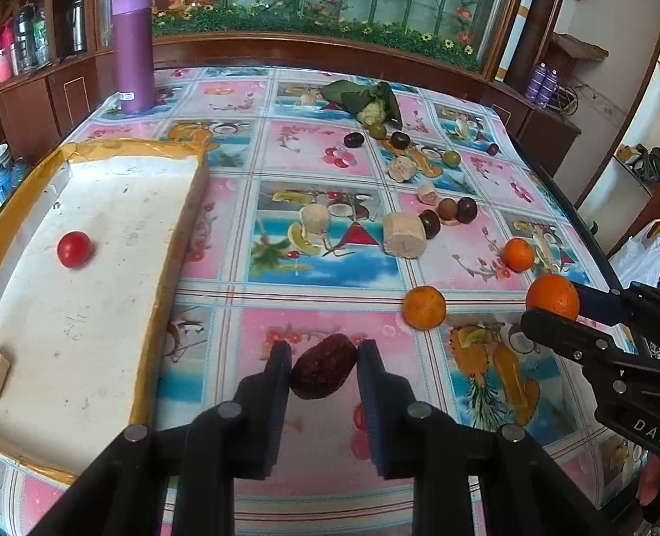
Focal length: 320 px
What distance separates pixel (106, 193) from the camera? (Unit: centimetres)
25.7

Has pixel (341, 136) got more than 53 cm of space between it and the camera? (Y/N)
N

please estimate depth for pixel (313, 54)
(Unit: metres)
1.052

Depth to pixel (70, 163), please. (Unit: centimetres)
24.4

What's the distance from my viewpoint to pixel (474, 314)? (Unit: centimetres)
24.5

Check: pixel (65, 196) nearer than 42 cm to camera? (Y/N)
Y

